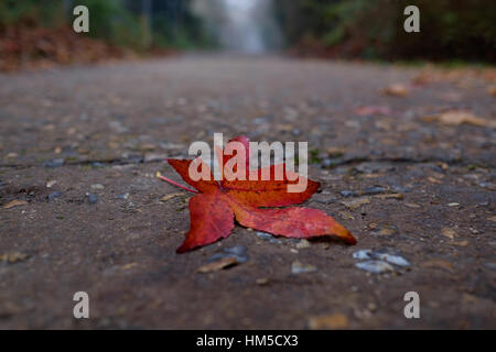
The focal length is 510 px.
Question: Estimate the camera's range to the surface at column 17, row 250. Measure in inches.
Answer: 8.8 inches.

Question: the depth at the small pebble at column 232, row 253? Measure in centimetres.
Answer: 22.3 centimetres.

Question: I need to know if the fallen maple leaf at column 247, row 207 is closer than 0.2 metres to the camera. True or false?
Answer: False.

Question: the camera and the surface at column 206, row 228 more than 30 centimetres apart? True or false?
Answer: False.

